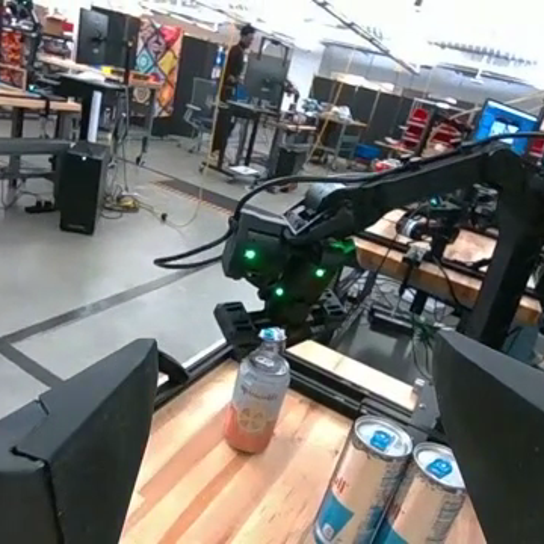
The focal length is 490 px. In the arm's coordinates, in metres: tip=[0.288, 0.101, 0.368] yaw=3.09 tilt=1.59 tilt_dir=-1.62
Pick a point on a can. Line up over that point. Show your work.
Can: pixel (374, 460)
Going straight down, the gripper lands: below the picture
Error right in the picture ≈ 0.153 m
Error up in the picture ≈ 0.247 m
Picture right, in the arm's axes = (cos(yaw), sin(yaw)) = (cos(3.09), sin(3.09)) = (-0.999, 0.052)
Picture up, in the arm's axes = (-sin(yaw), cos(yaw)) = (-0.052, -0.999)
Move = error right · picture right + error up · picture up = 0.153 · (-0.999, 0.052) + 0.247 · (-0.052, -0.999) = (-0.166, -0.239) m
New position = tip + move = (0.288, 0.101) + (-0.166, -0.239) = (0.122, -0.138) m
Distance to move = √((-0.166)² + (-0.239)²) = 0.291 m
Lined up before the move (within 0.02 m)? 0.291 ≥ 0.02, so no
